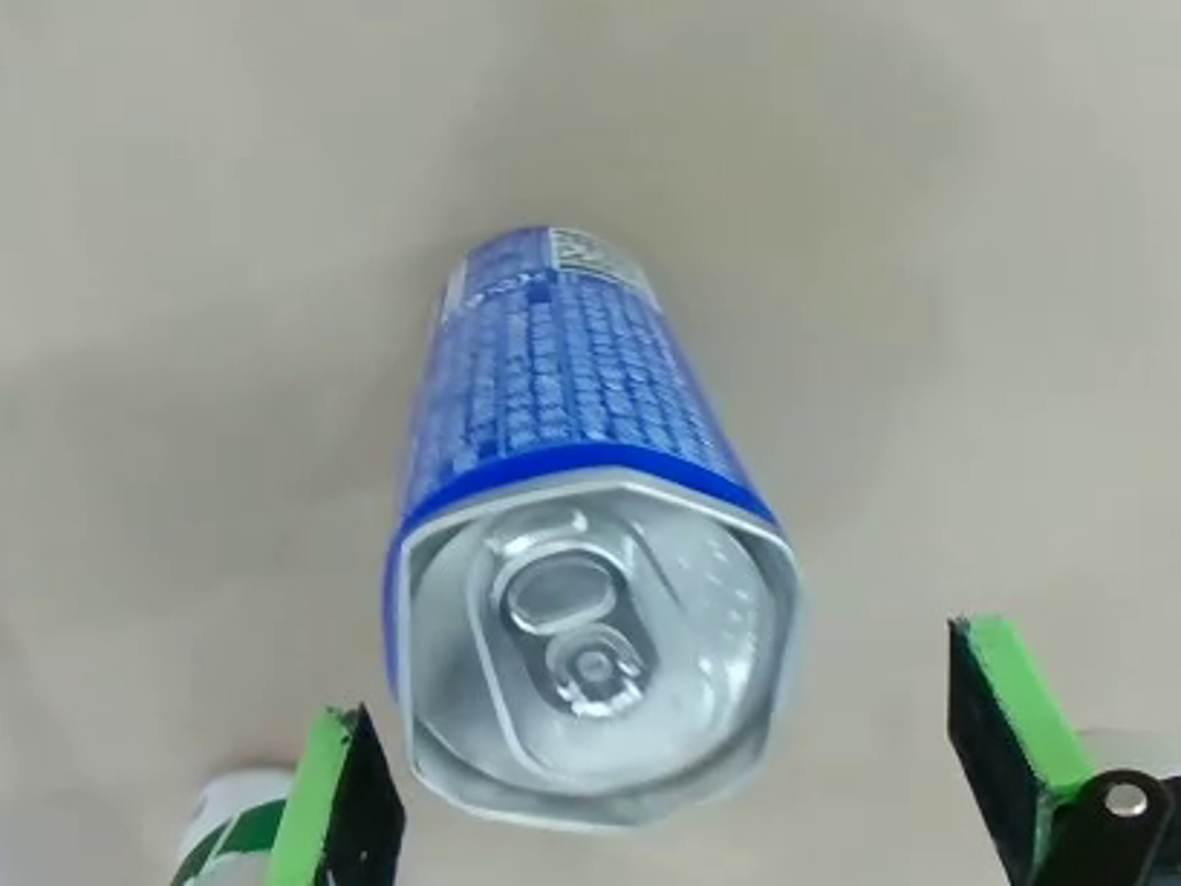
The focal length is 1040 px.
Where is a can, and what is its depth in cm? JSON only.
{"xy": [590, 590], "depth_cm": 11.4}
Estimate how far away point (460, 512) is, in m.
0.111
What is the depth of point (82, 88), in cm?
20.7
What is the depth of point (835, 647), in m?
0.282
